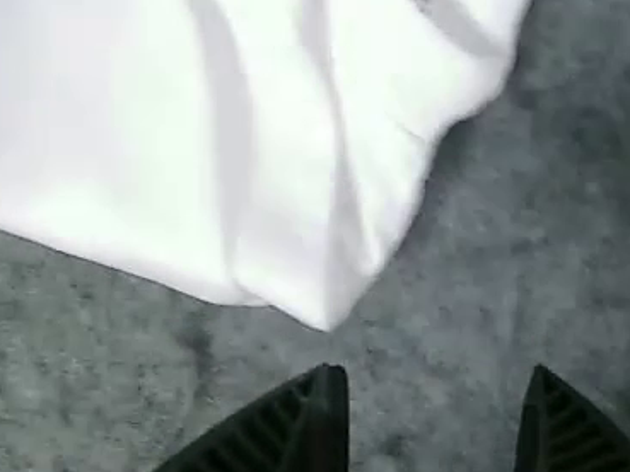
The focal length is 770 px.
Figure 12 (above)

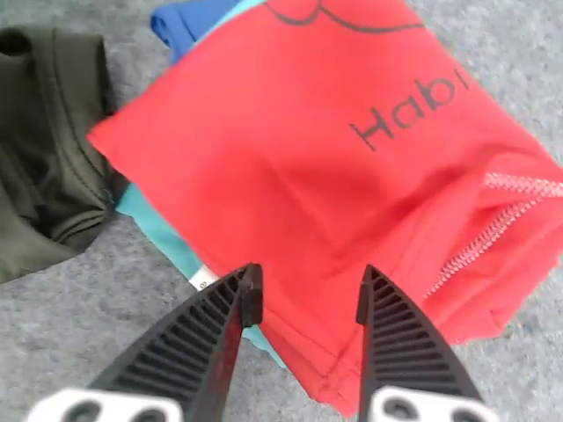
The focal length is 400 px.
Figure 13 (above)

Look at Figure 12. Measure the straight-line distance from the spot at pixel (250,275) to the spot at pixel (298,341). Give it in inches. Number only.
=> 2.1
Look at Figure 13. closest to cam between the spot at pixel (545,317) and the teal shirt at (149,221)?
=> teal shirt at (149,221)
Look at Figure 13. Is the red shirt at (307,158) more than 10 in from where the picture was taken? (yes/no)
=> no
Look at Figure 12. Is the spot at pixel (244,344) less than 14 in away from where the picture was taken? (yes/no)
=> yes
